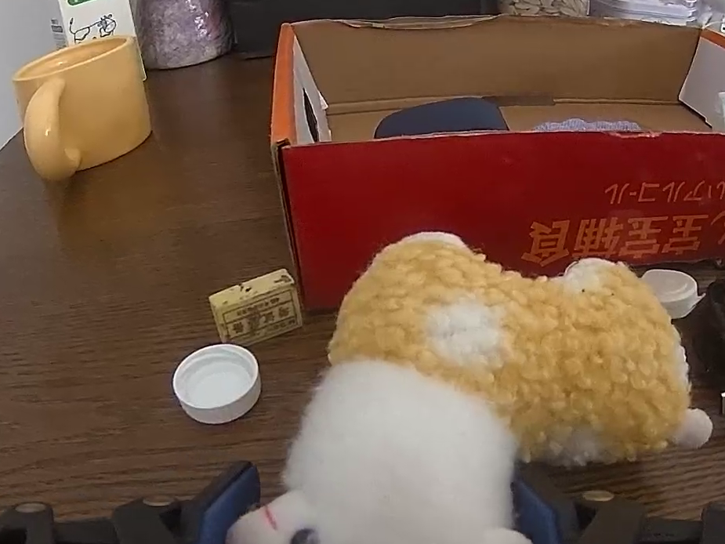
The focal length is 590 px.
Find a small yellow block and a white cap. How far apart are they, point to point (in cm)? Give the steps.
Small yellow block: pixel (259, 309), depth ≈ 21.1 cm
White cap: pixel (215, 379), depth ≈ 19.4 cm
Offset across the image ≈ 2.7 cm
Depth offset = 21.1 − 19.4 = 1.7 cm
Straight-line distance = √(offset across the image² + depth offset²) = √(2.7² + 1.7²) = 3.2 cm
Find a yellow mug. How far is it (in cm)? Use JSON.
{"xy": [80, 96], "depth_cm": 33.0}
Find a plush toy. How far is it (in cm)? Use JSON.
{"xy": [463, 365], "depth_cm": 13.5}
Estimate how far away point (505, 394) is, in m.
0.135
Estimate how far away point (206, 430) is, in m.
0.190
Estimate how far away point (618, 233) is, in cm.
21.9
